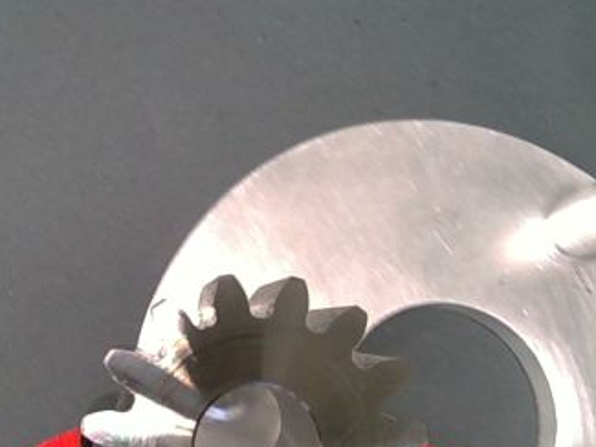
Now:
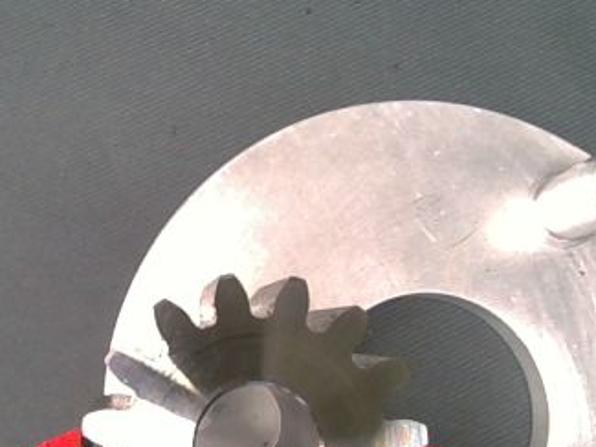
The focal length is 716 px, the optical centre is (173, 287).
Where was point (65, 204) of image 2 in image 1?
[109, 171]
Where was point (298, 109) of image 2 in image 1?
[338, 110]
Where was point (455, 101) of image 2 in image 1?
[486, 122]
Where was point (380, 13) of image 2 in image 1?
[423, 33]
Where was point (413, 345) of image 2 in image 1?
[427, 344]
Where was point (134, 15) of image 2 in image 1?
[194, 4]
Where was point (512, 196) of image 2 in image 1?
[525, 215]
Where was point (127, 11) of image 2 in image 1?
[187, 0]
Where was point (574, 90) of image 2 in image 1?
out of view
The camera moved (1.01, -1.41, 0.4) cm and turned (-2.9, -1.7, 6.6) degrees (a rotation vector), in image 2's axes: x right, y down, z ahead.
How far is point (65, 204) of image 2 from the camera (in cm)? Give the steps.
Match in image 1: (109, 171)
Lens distortion: small
Corrected for the turn = (109, 171) rotated by (2.9, 1.7, -6.6) degrees = (115, 141)
Parallax in y = 141 - 204 = -63 px
Pixels from centre = 141 - 287 = -146 px
Depth = (focal length · move down - pixels from centre · move ahead) / parallax = (716 · (-1.41) - (-146) · 0.4) / (-63) = (-1009.56 - (-58.4)) / (-63) = -951.16 / (-63) = 15.1 cm
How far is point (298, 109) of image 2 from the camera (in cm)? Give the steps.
Match in image 1: (338, 110)
Lens distortion: small
Corrected for the turn = (338, 110) rotated by (2.9, 1.7, -6.6) degrees = (339, 50)
Parallax in y = 50 - 109 = -59 px
Pixels from centre = 50 - 287 = -237 px
Depth = (focal length · move down - pixels from centre · move ahead) / parallax = (716 · (-1.41) - (-237) · 0.4) / (-59) = (-1009.56 - (-94.8)) / (-59) = -914.76 / (-59) = 15.5 cm
